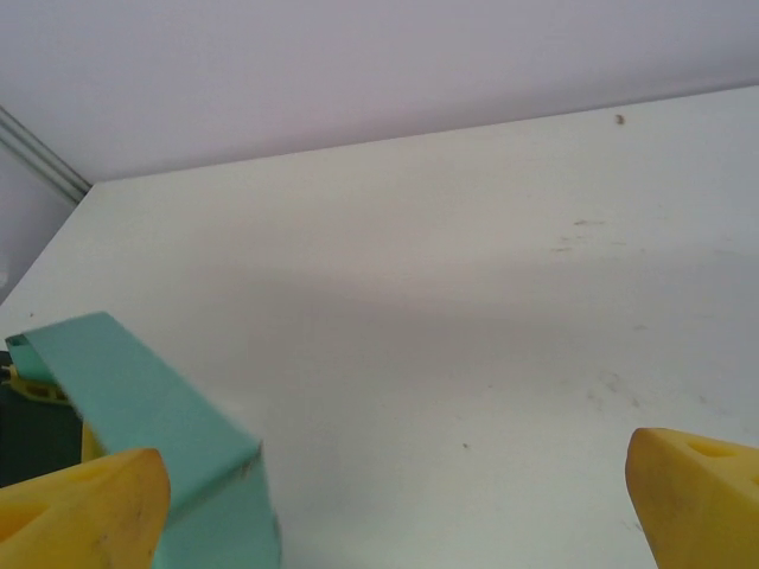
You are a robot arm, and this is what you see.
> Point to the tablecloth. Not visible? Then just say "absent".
absent
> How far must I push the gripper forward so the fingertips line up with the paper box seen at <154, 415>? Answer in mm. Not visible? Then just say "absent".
54 millimeters
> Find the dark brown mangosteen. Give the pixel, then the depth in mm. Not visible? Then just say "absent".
absent
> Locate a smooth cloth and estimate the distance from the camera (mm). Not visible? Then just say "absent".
absent
